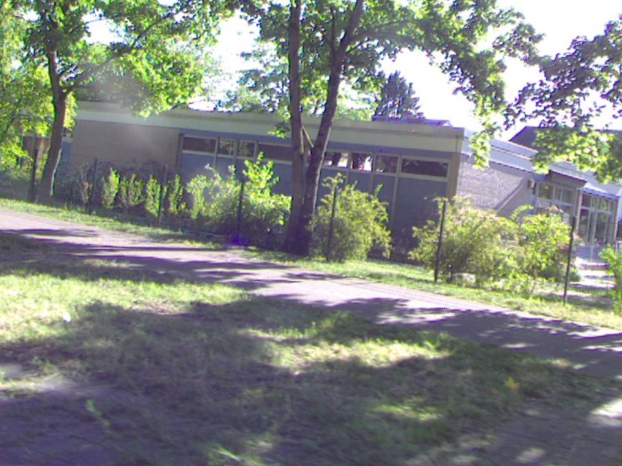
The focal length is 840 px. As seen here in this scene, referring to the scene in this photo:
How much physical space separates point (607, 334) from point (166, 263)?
7.00 meters

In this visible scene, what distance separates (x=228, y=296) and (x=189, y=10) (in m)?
14.8

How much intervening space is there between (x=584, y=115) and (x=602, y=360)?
746 centimetres

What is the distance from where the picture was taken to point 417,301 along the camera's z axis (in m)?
13.1

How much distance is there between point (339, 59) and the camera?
1890 cm

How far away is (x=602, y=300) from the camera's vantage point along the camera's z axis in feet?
56.6

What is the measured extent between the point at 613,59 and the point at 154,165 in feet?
53.0

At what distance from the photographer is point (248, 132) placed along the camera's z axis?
28.1 meters

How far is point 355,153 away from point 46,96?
9761mm

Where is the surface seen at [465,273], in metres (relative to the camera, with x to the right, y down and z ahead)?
(3.08, 0.77, 16.81)

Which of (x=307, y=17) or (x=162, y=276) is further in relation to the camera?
(x=307, y=17)

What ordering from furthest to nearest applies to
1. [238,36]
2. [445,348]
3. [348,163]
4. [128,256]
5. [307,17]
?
[348,163]
[238,36]
[307,17]
[128,256]
[445,348]

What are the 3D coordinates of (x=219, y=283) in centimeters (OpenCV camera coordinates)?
(-132, 70, 1222)

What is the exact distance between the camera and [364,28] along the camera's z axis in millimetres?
20376

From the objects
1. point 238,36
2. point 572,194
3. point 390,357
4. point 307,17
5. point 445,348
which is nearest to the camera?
point 390,357

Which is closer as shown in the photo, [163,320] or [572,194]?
[163,320]

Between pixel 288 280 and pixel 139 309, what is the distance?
4.81 m

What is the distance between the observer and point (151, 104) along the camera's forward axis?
25.2 m

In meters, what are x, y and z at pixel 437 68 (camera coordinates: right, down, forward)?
(2.82, -3.53, 18.59)

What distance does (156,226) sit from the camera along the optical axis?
2159 centimetres

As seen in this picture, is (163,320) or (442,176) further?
(442,176)

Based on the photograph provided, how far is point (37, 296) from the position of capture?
8608 millimetres

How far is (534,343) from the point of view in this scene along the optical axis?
10.2 metres
